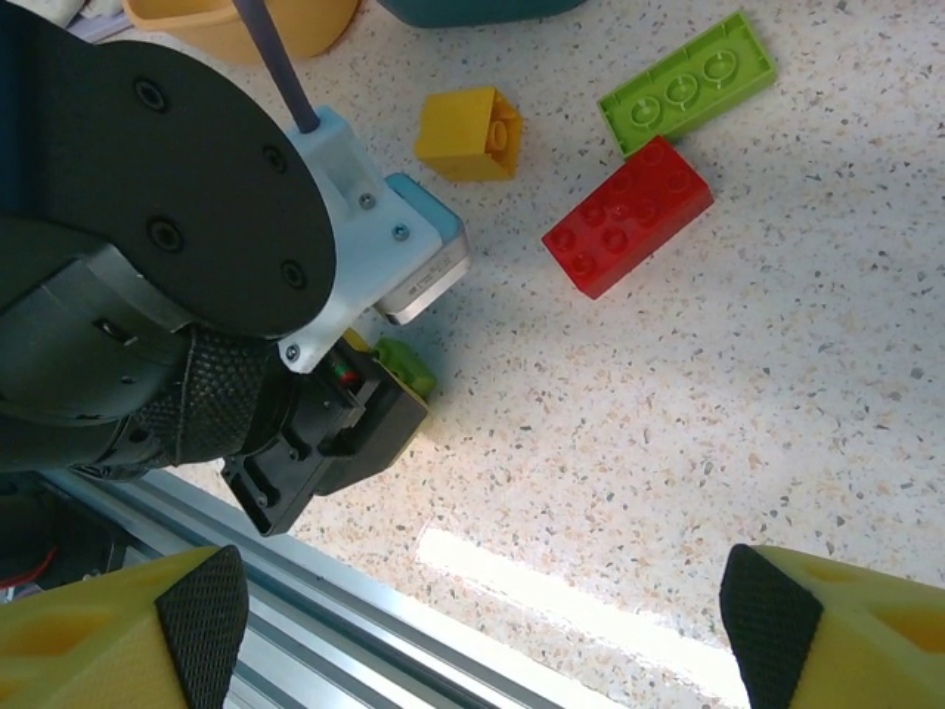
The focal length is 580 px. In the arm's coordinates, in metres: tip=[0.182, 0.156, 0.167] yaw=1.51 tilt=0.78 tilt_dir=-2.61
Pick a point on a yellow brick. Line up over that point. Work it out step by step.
Yellow brick: pixel (470, 129)
Going straight down, the gripper lands at: (675, 502)
Offset right in the picture ≈ -0.073 m
Offset up in the picture ≈ 0.166 m
Picture right, in the arm's axes = (cos(yaw), sin(yaw)) = (cos(1.51), sin(1.51)) = (0.061, 0.998)
Picture up, in the arm's axes = (-sin(yaw), cos(yaw)) = (-0.998, 0.061)
Move = offset right × picture right + offset up × picture up = -0.073 × (0.061, 0.998) + 0.166 × (-0.998, 0.061) = (-0.170, -0.063) m
Goal = tip + move = (0.182, 0.156) + (-0.170, -0.063) = (0.012, 0.093) m
Length of the move = √((-0.170)² + (-0.063)²) = 0.181 m
Lined up before moving (within 0.02 m)? 0.181 ≥ 0.02, so no
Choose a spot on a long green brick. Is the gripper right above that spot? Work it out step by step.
Long green brick: pixel (724, 67)
Going straight down, the gripper lands at: (675, 502)
Offset right in the picture ≈ 0.033 m
Offset up in the picture ≈ 0.173 m
Picture right, in the arm's axes = (cos(yaw), sin(yaw)) = (cos(1.51), sin(1.51)) = (0.061, 0.998)
Picture up, in the arm's axes = (-sin(yaw), cos(yaw)) = (-0.998, 0.061)
Move = offset right × picture right + offset up × picture up = 0.033 × (0.061, 0.998) + 0.173 × (-0.998, 0.061) = (-0.171, 0.043) m
Goal = tip + move = (0.182, 0.156) + (-0.171, 0.043) = (0.011, 0.199) m
Length of the move = √((-0.171)² + 0.043²) = 0.176 m
Lined up (within 0.02 m)? 0.176 ≥ 0.02, so no
